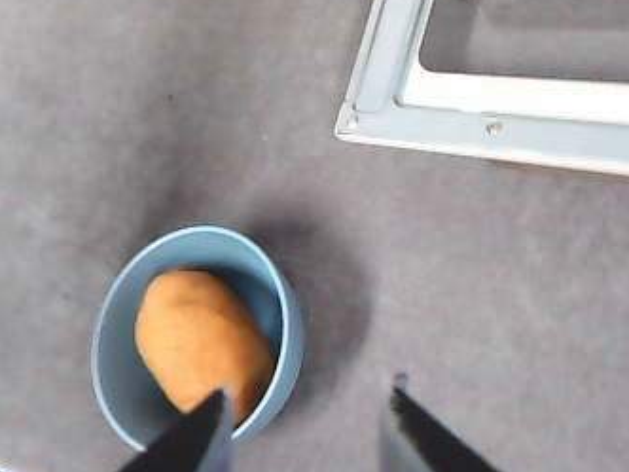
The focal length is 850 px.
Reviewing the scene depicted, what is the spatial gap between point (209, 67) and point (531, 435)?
0.302m

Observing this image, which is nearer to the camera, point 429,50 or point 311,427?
point 311,427

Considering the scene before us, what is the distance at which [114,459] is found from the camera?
50.3 centimetres

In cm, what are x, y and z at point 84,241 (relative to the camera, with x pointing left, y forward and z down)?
(15.0, 55.8, 0.4)

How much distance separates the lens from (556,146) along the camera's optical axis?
388mm

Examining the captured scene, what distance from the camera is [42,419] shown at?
0.535 metres

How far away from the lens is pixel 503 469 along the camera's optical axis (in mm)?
404

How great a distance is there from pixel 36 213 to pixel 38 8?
164 mm

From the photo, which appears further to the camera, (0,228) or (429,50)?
(0,228)

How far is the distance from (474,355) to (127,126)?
282 millimetres

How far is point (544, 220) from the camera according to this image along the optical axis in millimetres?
427

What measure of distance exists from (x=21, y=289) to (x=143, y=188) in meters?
0.111

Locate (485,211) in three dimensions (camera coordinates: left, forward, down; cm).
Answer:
(-8.9, 44.3, -1.3)

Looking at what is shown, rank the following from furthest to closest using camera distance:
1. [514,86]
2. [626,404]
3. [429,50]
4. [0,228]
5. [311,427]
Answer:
[0,228]
[429,50]
[311,427]
[514,86]
[626,404]

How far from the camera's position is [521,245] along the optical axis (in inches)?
16.91

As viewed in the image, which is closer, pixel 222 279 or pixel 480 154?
pixel 480 154

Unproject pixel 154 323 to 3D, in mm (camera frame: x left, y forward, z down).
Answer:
(82, 436, 45)

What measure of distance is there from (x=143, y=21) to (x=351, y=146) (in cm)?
19.4

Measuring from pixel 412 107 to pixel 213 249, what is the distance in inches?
5.11

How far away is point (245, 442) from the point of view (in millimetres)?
468

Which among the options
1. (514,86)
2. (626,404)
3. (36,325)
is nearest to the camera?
(626,404)

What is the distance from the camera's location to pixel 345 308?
0.463m

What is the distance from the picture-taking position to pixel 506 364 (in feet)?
1.365
